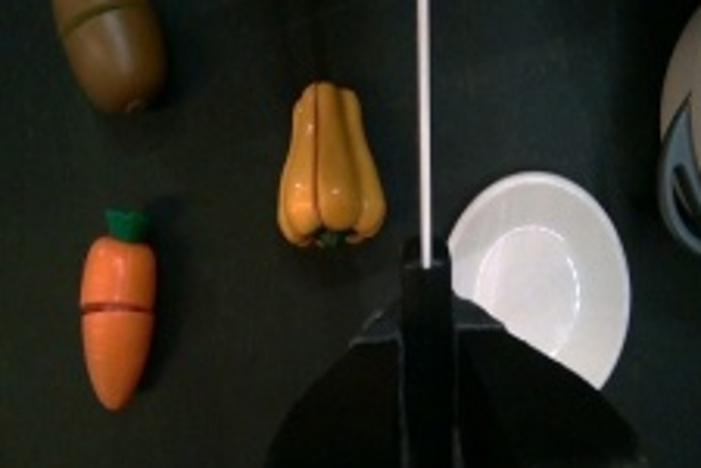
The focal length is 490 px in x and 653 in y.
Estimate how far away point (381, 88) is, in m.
0.260
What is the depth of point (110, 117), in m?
0.264
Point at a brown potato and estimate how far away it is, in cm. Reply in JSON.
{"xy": [107, 23], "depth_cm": 22.6}
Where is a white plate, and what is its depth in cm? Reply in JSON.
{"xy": [537, 251], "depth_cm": 26.0}
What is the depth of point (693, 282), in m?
0.263
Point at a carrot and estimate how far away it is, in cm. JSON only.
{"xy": [116, 288], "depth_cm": 23.7}
